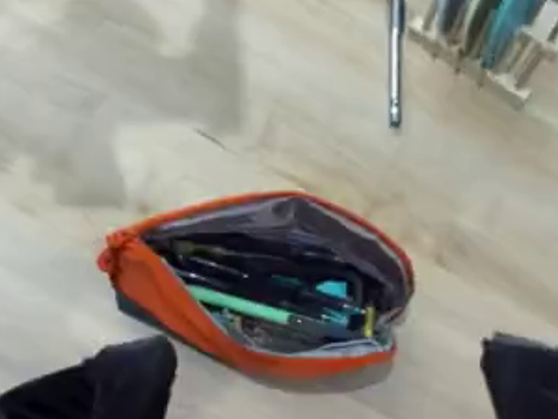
<question>Give an estimate of the overall length of the bag. [inches] Digits only.</question>
<answer>8.2</answer>
<question>Please work out how wide the bag is. [inches] Digits only.</question>
<answer>5.2</answer>
<question>Which is nearest the camera out of the silver-grey pen and the bag?</question>
<answer>bag</answer>
<question>Taking depth into account, what's the distance between the silver-grey pen located at (x=397, y=6) and the bag located at (x=272, y=243), in inches? Digits only.</question>
<answer>11.0</answer>
